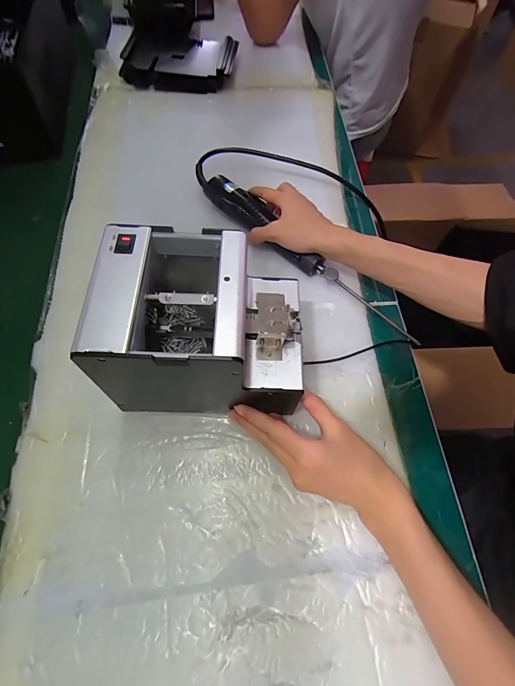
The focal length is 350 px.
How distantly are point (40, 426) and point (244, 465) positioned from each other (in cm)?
21.5

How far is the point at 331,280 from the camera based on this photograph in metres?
0.446

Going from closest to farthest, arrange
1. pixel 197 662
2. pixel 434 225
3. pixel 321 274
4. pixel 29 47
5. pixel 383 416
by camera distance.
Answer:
pixel 197 662
pixel 383 416
pixel 321 274
pixel 29 47
pixel 434 225

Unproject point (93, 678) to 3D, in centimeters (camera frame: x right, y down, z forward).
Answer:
(-13.0, 26.6, 27.9)

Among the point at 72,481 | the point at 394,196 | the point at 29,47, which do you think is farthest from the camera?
the point at 394,196

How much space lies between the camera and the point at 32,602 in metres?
0.299

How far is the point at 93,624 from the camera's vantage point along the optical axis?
29.5 cm

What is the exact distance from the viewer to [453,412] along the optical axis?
812mm

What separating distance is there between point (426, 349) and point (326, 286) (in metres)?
0.441

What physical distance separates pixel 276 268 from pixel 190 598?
371mm

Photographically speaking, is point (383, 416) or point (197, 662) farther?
point (383, 416)

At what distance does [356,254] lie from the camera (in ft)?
1.332

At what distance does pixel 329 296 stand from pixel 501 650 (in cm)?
35.3

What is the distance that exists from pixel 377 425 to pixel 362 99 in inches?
30.82

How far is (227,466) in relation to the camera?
35.5cm

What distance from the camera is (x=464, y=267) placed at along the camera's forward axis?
38.2 centimetres

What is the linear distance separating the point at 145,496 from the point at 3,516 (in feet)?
0.437

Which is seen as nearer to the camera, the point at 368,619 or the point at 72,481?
the point at 368,619

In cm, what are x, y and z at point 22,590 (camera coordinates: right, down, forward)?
(-20.1, 21.3, 30.2)

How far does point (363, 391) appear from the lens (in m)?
0.397

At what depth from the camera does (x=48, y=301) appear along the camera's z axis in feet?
1.414

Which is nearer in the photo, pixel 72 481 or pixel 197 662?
pixel 197 662

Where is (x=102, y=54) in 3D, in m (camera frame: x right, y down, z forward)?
(-0.278, -0.517, 0.632)
